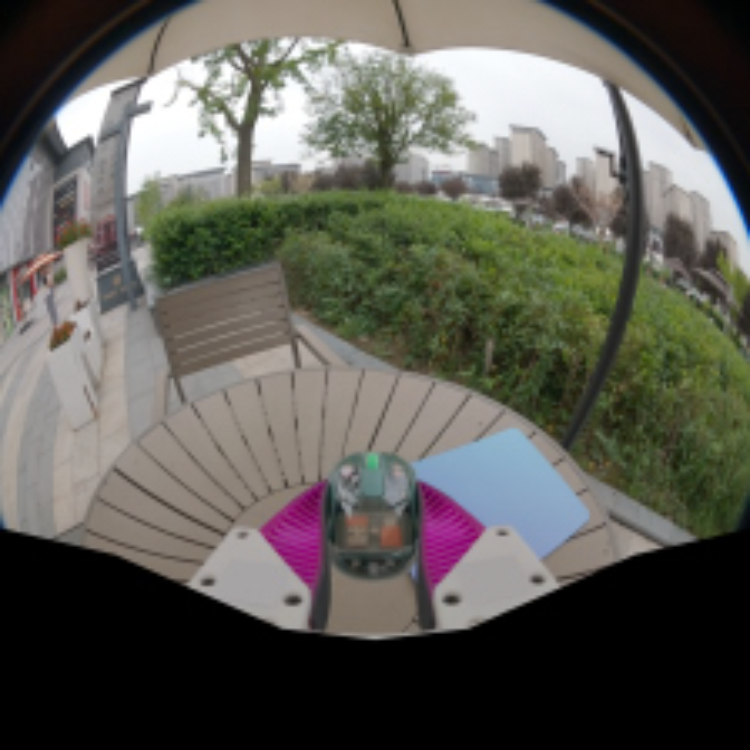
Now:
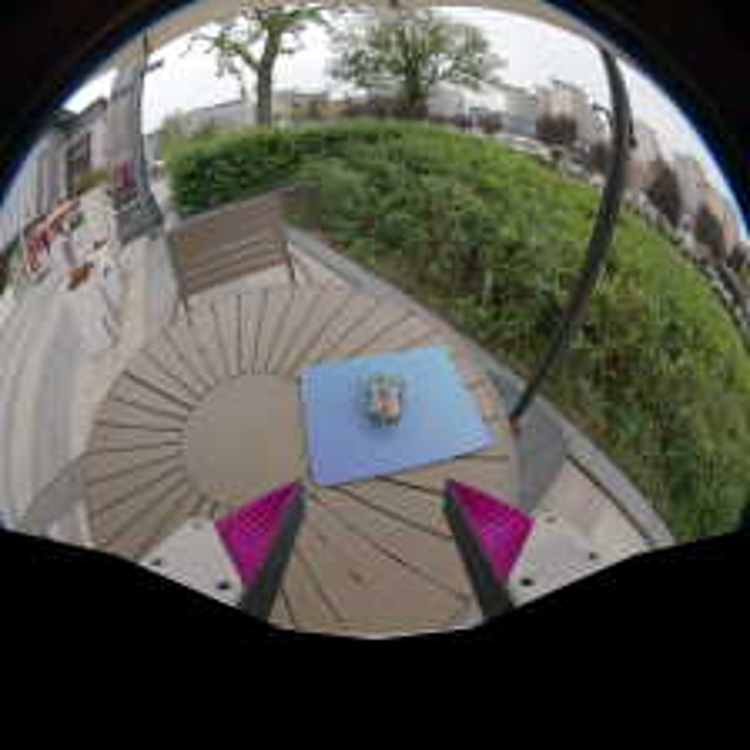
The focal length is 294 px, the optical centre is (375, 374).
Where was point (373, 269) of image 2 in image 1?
[365, 347]
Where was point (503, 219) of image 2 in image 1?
[496, 283]
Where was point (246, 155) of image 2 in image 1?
[228, 225]
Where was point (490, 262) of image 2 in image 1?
[490, 330]
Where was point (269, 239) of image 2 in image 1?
[270, 315]
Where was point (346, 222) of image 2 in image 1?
[334, 299]
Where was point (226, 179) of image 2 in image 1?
[208, 250]
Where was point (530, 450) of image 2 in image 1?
hidden
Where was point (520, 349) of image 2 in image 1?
[528, 413]
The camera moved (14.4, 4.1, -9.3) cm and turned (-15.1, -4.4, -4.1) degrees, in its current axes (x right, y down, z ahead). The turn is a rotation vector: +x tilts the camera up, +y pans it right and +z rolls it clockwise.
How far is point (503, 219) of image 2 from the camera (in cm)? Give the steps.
Match in image 1: (496, 283)
Lens distortion: too large to triangulate
Estimated depth ≈ 148.5 cm
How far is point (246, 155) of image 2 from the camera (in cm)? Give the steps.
Match in image 1: (228, 225)
Lens distortion: too large to triangulate
Estimated depth ≈ 227.7 cm
